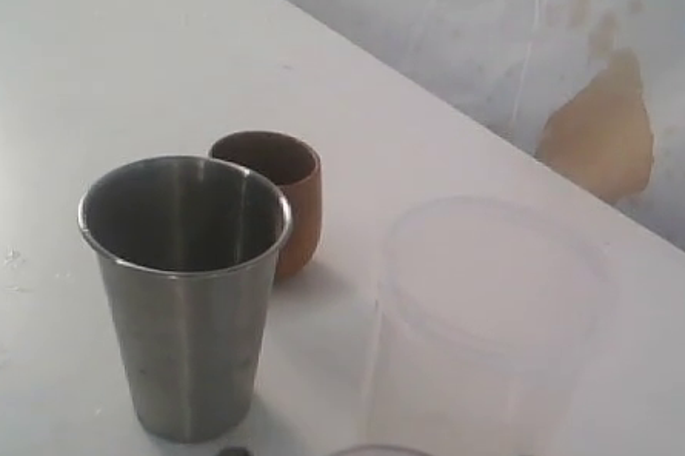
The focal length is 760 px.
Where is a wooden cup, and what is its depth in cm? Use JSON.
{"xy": [288, 160], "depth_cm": 45.7}
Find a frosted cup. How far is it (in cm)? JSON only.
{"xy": [493, 299], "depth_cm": 46.7}
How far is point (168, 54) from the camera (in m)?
0.683
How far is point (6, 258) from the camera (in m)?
0.454
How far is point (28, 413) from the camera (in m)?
0.373
